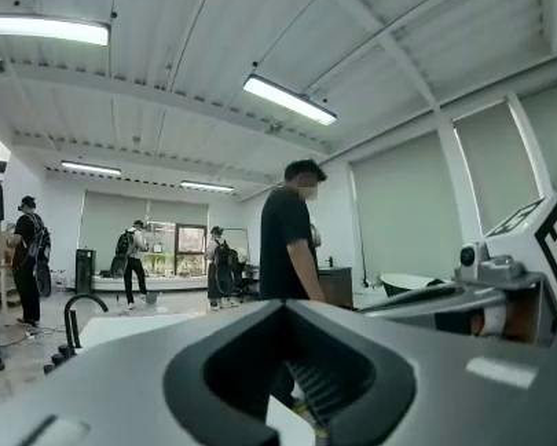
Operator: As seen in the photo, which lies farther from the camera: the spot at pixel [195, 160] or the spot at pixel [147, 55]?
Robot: spot at pixel [195, 160]
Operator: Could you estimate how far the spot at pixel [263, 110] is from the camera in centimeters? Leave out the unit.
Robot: 245
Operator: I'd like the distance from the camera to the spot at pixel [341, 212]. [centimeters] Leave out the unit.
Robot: 339
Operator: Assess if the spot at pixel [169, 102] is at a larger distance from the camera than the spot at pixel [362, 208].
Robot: Nope.
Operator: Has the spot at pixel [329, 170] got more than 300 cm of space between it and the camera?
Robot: Yep.
